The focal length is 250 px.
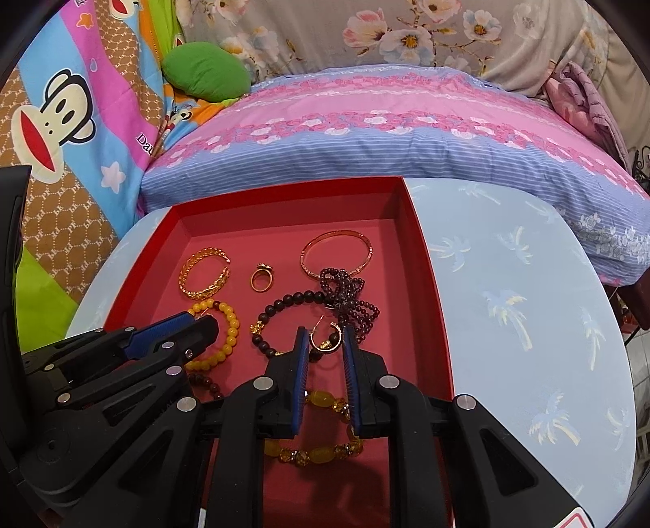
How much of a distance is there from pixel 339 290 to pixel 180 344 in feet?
0.376

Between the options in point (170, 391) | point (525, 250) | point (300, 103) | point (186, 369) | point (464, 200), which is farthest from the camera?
point (300, 103)

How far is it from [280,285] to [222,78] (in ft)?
2.666

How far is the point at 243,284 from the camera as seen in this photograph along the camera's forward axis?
21.0 centimetres

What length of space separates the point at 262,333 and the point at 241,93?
0.869 m

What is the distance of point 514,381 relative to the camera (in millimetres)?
121

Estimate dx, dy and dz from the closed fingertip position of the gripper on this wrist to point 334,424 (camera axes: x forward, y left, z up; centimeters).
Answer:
(0.0, -0.4, -5.3)

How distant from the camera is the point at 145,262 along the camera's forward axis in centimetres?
19.4

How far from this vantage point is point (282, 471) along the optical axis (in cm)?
11.3

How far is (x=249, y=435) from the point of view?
0.182ft

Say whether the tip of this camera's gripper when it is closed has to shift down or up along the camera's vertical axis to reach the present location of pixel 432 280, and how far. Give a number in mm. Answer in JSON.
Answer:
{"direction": "up", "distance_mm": 33}

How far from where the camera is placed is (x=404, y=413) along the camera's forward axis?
62 millimetres

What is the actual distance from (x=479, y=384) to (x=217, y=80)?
94.2 centimetres

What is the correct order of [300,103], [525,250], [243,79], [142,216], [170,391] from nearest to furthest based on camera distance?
[170,391], [525,250], [142,216], [300,103], [243,79]

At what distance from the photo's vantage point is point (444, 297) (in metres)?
0.173

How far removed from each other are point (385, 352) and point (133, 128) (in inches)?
23.43

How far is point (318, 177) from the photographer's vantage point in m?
0.332

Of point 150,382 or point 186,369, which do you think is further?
point 186,369

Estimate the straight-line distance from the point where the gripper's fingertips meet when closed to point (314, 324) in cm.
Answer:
4.8

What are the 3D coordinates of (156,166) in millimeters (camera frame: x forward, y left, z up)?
(394, 346, 217)

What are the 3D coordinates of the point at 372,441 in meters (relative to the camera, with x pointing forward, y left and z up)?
(0.120, -0.026, -0.097)

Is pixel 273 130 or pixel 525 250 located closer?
pixel 525 250

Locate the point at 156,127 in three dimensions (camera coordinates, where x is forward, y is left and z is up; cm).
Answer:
(40.7, 39.0, 33.4)

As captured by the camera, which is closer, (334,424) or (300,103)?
(334,424)

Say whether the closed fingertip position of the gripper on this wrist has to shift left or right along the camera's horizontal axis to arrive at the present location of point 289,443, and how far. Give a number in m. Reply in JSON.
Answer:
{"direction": "left", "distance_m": 0.023}

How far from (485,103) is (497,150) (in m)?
0.374

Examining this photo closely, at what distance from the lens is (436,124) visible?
0.324 metres
